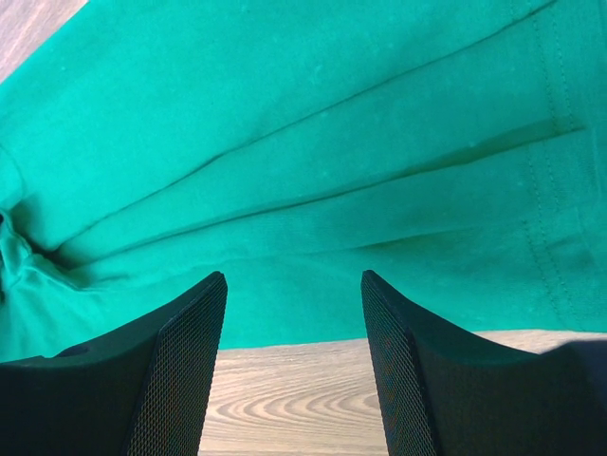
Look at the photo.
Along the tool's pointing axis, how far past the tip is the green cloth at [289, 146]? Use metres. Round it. 0.08 m.
